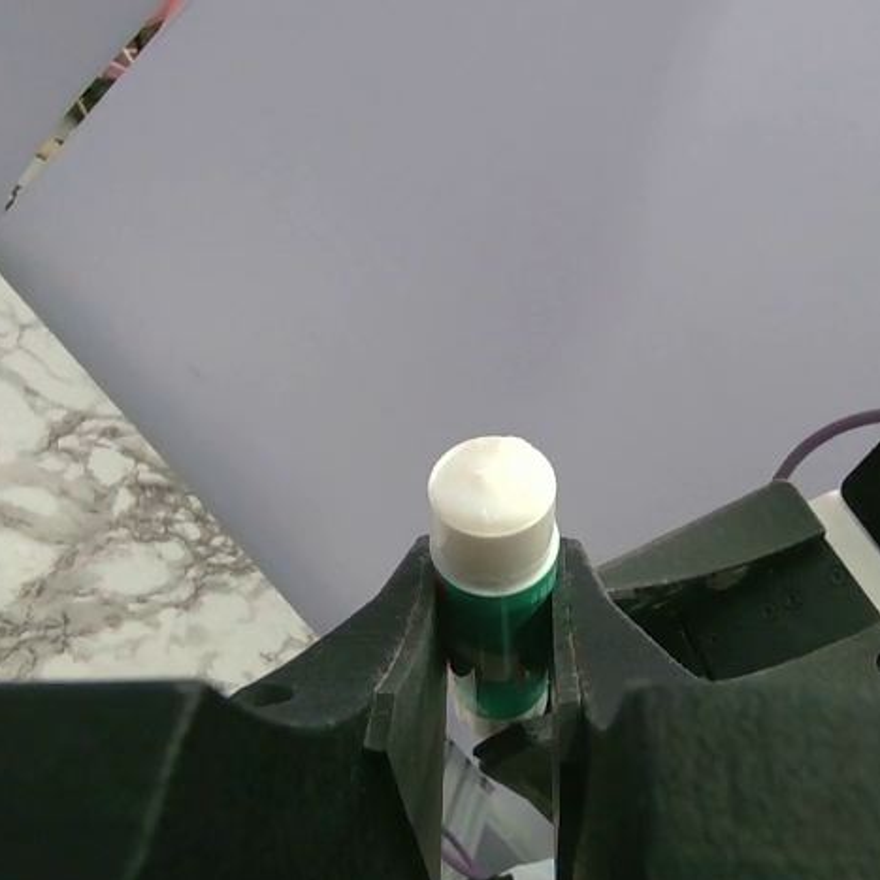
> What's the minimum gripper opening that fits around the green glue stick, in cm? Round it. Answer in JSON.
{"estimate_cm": 2}
